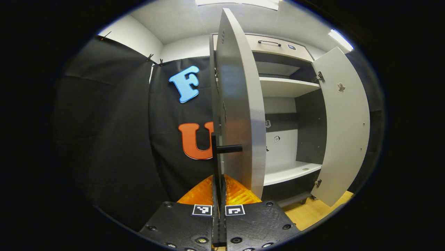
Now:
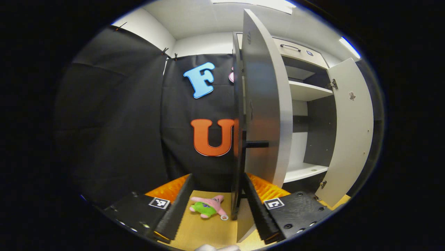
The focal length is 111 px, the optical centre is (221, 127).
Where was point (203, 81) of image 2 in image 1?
[188, 85]
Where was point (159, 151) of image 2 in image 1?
[150, 156]
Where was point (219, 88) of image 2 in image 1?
[205, 91]
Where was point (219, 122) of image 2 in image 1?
[206, 125]
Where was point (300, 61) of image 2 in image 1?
[282, 56]
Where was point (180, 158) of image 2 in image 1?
[172, 163]
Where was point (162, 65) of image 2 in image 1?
[148, 71]
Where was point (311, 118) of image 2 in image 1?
[300, 114]
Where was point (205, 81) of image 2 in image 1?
[190, 84]
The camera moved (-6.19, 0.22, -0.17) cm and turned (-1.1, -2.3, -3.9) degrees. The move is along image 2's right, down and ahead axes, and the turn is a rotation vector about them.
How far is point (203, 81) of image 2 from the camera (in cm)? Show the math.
Match in image 1: (188, 85)
Lens distortion: too large to triangulate
Estimated depth: about 83.5 cm
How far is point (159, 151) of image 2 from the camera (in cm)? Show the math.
Match in image 1: (150, 156)
Lens distortion: too large to triangulate
Estimated depth: about 69.5 cm
